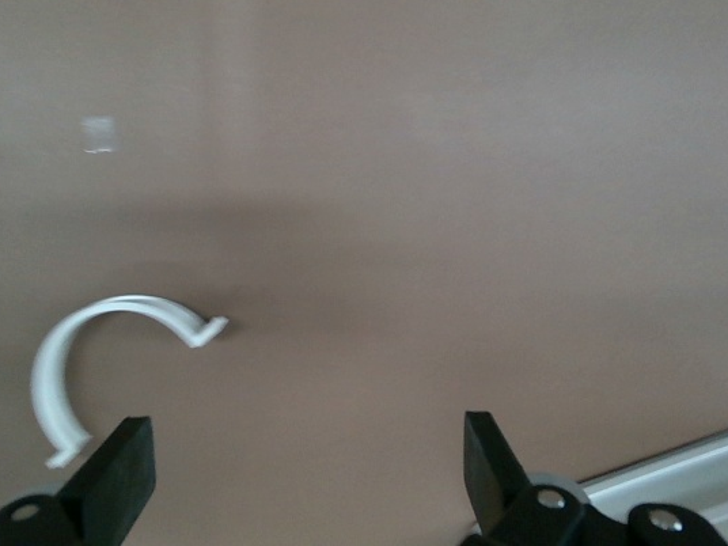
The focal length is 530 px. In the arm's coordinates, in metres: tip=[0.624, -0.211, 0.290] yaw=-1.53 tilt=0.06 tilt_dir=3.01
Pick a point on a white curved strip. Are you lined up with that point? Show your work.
White curved strip: pixel (52, 409)
Going straight down, the gripper lands at: (337, 245)
Gap right in the image ≈ -0.255 m
Gap up in the image ≈ -0.137 m
Image right, in the arm's axes = (cos(yaw), sin(yaw)) = (cos(-1.53), sin(-1.53)) = (0.041, -0.999)
Image up, in the arm's axes = (-sin(yaw), cos(yaw)) = (0.999, 0.041)
Move = gap right × image right + gap up × image up = -0.255 × (0.041, -0.999) + (-0.137) × (0.999, 0.041) = (-0.147, 0.249) m
Goal = tip + move = (0.624, -0.211) + (-0.147, 0.249) = (0.477, 0.038) m
Length of the move = √((-0.147)² + 0.249²) = 0.289 m
Lined up (within 0.02 m)? 0.289 ≥ 0.02, so no
